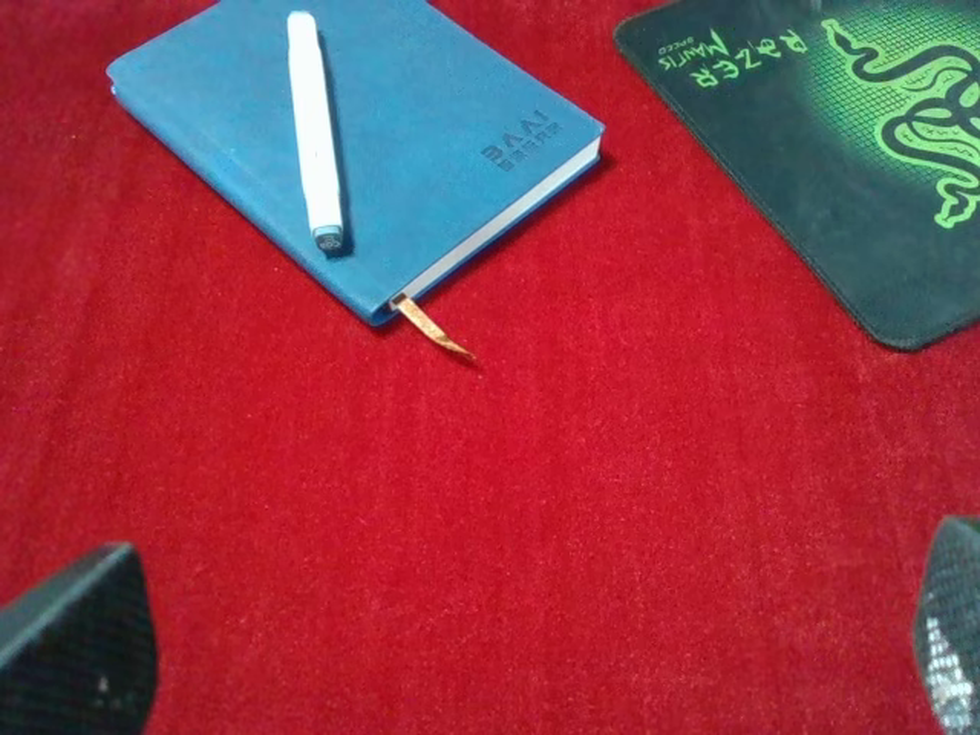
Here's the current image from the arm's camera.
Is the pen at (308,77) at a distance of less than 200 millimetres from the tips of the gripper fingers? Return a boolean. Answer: False
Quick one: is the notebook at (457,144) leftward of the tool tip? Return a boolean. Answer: True
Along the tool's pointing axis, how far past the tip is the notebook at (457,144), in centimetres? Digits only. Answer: 35.4
